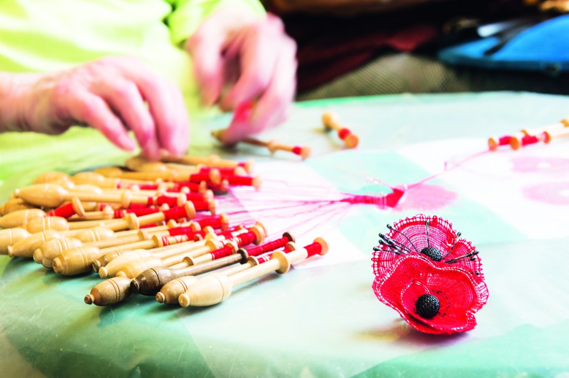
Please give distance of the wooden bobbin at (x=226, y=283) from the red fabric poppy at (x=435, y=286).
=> Somewhere around 12.5 cm.
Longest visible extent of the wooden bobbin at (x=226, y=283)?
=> 9.6 cm.
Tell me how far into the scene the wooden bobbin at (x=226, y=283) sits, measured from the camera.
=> Around 51.0 cm.
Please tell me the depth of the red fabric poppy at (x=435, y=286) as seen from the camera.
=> The red fabric poppy at (x=435, y=286) sits about 48.9 cm away.
